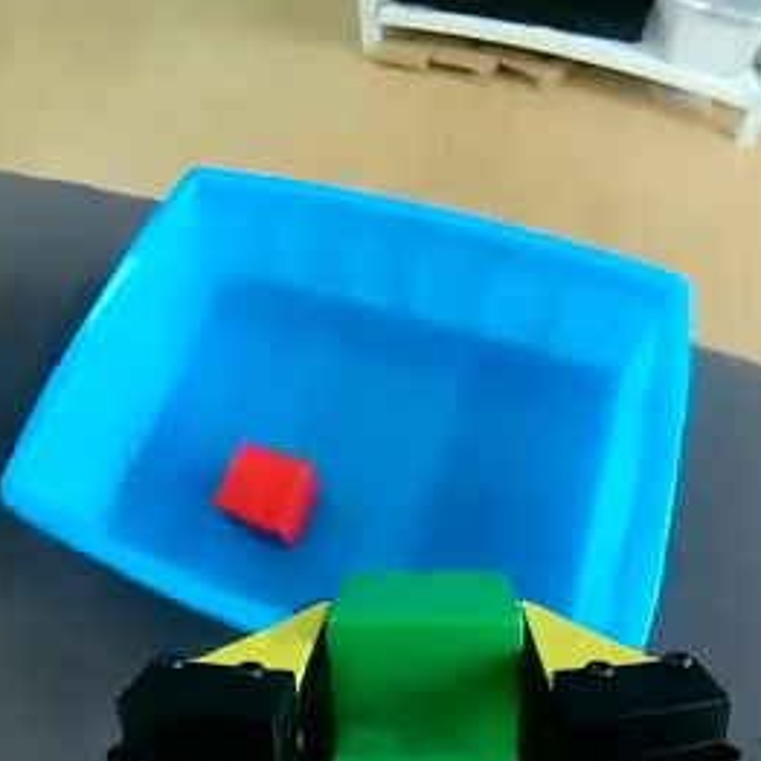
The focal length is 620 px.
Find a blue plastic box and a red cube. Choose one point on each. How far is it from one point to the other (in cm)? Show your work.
Blue plastic box: at (474, 376), depth: about 28.8 cm
Red cube: at (268, 492), depth: about 22.7 cm
Offset across the image: about 9.3 cm
Depth offset = 28.8 - 22.7 = 6.1 cm
Straight-line distance = sqrt(offset across the image^2 + depth offset^2) = sqrt(9.3^2 + 6.1^2) = 11.1 cm
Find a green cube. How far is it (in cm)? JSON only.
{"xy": [425, 643], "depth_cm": 9.5}
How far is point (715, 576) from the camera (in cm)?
24.4
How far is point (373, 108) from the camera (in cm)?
146.2
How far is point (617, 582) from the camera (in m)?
0.19
